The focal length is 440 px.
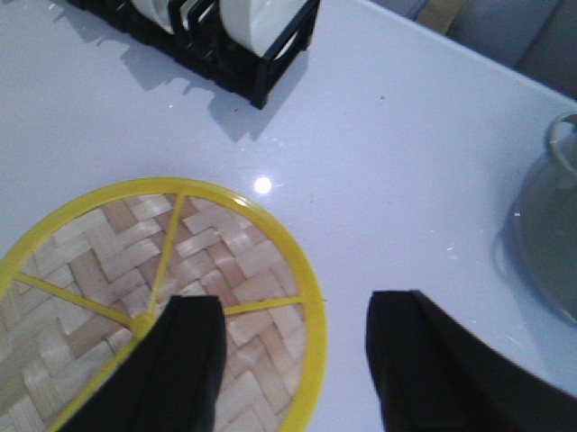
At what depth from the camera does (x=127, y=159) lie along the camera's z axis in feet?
1.552

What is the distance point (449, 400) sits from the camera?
7.6cm

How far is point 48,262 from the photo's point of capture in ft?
0.926

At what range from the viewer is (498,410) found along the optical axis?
6.6 cm

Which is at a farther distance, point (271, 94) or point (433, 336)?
point (271, 94)

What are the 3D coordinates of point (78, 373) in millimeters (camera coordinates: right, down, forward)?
(-115, 94, 250)

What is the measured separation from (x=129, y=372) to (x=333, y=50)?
54.4 cm

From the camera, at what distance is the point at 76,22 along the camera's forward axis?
21.00 inches

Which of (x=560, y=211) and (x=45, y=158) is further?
(x=45, y=158)

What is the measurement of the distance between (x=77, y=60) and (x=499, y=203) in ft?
1.671

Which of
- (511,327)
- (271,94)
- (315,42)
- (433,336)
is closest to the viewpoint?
(433,336)

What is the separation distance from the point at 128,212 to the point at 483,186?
0.399 meters

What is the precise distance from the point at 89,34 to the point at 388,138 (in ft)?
1.224

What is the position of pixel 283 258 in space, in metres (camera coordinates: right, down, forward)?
(-0.001, 0.038, 0.315)

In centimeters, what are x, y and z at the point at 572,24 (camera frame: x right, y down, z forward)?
(39.9, -25.2, 62.1)

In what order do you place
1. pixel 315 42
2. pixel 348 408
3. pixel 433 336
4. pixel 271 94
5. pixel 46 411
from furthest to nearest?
pixel 315 42
pixel 271 94
pixel 348 408
pixel 46 411
pixel 433 336

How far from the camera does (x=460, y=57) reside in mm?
592

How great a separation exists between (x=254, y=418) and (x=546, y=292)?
1.071ft

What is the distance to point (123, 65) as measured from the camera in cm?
51.8

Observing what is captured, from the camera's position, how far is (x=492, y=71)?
590 mm

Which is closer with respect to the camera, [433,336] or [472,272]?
[433,336]

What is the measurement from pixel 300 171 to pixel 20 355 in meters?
0.317

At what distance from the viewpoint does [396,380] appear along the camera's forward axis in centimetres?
8.3
